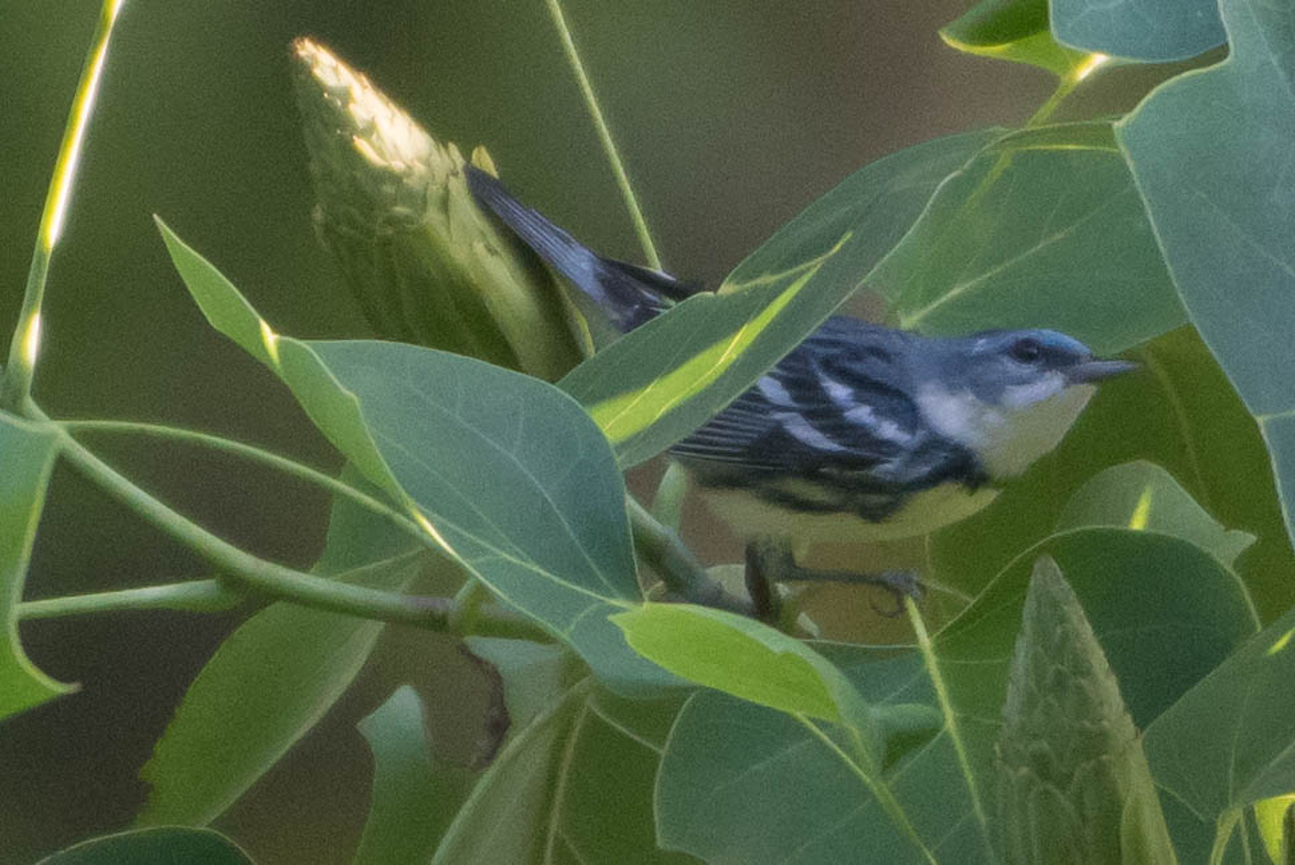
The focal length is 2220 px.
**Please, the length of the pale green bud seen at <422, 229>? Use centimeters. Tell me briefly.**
6.2 centimeters.

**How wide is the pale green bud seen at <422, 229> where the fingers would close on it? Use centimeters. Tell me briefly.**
Close to 2.7 centimeters.

